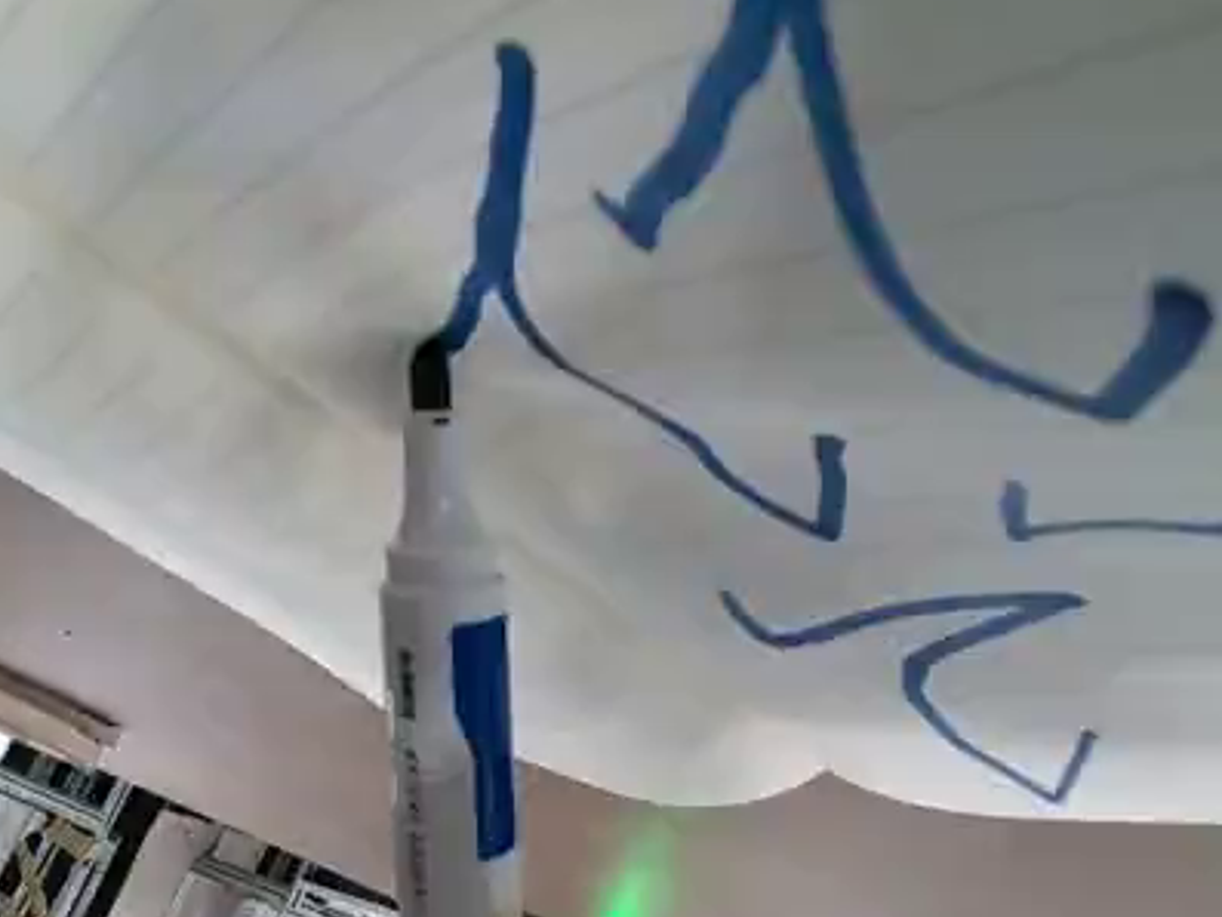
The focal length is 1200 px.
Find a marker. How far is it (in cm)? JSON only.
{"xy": [447, 632], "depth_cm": 12.3}
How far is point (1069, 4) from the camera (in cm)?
6.6
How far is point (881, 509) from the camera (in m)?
0.123
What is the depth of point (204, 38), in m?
0.095
